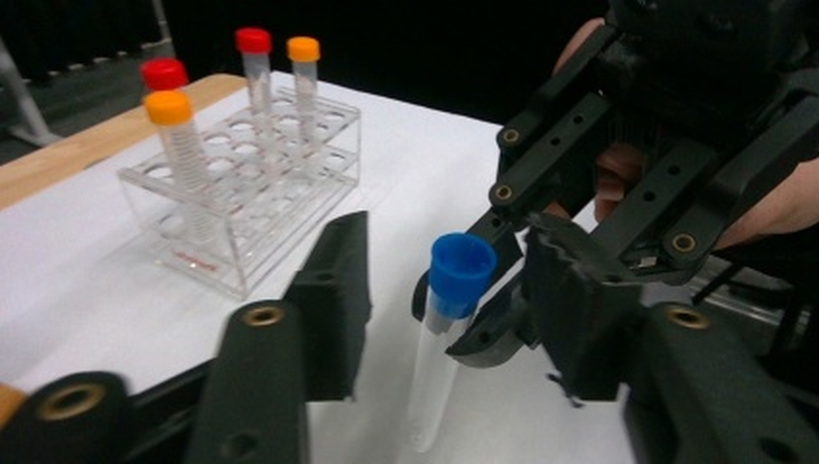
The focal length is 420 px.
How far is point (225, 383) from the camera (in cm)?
5.7
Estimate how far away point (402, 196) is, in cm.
37.2
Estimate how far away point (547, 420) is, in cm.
22.6
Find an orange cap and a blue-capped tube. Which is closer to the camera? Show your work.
Orange cap: at (169, 109), depth ≈ 21.1 cm
Blue-capped tube: at (464, 260), depth ≈ 11.3 cm
Comparison: 11.3 < 21.1
Answer: blue-capped tube
